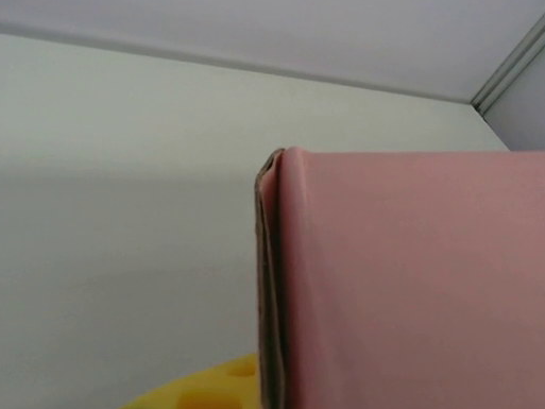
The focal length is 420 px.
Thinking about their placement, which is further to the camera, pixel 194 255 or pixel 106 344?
pixel 194 255

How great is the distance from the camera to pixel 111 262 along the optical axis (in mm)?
299

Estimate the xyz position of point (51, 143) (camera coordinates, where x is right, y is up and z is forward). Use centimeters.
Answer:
(-18.0, 4.9, 35.0)

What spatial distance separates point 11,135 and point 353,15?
426mm

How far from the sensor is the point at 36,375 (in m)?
0.24

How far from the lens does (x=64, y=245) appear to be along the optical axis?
0.969ft

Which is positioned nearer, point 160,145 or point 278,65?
point 160,145

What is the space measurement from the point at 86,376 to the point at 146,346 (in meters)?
0.04

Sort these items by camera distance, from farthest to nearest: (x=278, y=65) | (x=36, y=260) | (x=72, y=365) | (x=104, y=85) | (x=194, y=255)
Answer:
(x=278, y=65), (x=104, y=85), (x=194, y=255), (x=36, y=260), (x=72, y=365)

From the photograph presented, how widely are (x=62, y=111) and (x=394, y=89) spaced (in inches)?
20.11

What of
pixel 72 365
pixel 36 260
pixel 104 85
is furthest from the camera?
pixel 104 85

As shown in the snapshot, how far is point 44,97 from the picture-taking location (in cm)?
38.1

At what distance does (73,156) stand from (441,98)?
2.114 ft

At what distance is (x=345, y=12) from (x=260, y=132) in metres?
0.22

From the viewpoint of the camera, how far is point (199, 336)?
28.7 centimetres

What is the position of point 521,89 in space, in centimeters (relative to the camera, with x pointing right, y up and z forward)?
(44.6, 20.6, 72.5)

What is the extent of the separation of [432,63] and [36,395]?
68.0 centimetres

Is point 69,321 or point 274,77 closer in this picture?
point 69,321

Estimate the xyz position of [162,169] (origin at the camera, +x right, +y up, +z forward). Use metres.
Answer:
(-0.097, 0.031, 0.376)

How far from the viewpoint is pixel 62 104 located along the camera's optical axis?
0.38 m

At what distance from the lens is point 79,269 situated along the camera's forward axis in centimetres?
28.8

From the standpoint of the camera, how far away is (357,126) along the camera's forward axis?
0.55 m

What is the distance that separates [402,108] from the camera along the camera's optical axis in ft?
2.11
